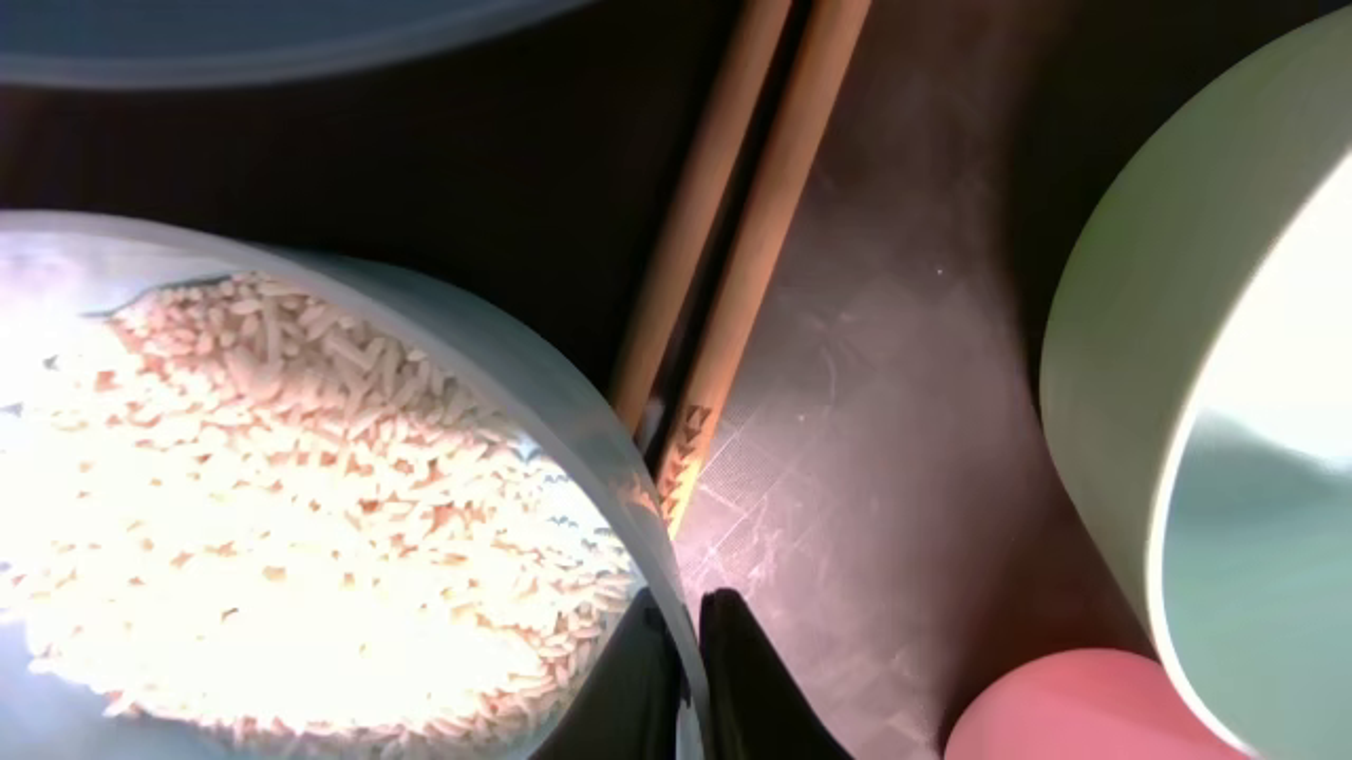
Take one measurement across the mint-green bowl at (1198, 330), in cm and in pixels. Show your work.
Real size ≈ 8.4 cm
Edge pixels: (1196, 98), (1196, 712)
Apparent size = 712 - 98 = 614 px
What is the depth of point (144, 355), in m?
0.099
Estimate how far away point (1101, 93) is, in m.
0.107
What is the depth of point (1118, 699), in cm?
13.1
